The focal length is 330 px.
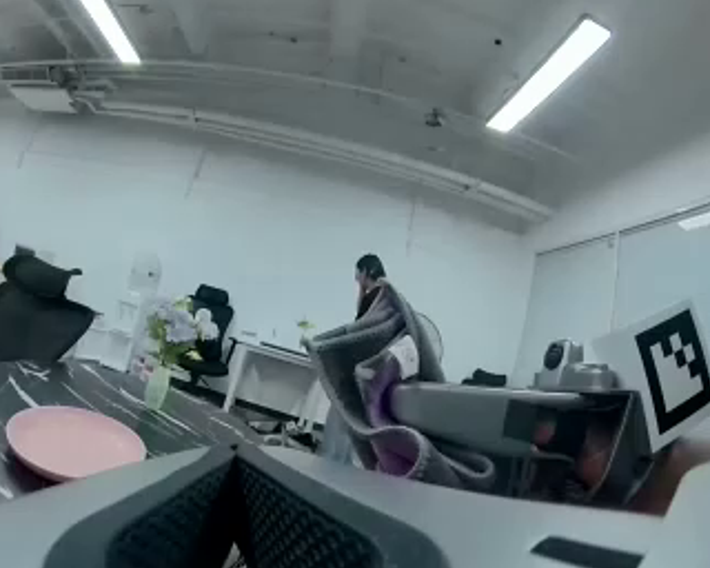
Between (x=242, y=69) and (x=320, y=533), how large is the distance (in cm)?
316.2

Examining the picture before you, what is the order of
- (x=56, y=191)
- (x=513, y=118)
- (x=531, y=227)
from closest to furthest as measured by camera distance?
(x=513, y=118)
(x=56, y=191)
(x=531, y=227)

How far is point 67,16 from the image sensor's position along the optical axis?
1.955 meters

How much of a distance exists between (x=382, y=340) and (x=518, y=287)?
4196 millimetres

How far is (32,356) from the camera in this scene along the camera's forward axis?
2.440 feet

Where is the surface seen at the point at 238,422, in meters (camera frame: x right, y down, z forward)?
(-0.324, 0.422, 0.917)

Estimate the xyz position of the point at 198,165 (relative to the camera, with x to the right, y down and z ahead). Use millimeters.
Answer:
(-1672, -1365, 3326)

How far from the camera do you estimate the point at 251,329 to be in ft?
10.534

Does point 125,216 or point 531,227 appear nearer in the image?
point 125,216

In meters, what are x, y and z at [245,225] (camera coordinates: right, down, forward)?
(-1.123, -0.629, 3.362)

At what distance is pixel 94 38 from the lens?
2.270 meters

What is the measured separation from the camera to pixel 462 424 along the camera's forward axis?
174 mm

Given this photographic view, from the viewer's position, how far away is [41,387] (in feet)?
1.786

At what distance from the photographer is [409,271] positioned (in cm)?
370.5

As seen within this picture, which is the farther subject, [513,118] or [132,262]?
[132,262]

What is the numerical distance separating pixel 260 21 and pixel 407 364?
3.823 m

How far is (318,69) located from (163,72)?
5.750ft

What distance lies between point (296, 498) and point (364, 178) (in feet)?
12.676

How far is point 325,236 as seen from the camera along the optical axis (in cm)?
354.9

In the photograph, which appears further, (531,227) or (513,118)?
(531,227)

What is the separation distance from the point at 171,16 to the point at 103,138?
5.688 ft

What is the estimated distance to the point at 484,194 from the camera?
338.4cm

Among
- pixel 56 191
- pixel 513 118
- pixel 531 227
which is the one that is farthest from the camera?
pixel 531 227
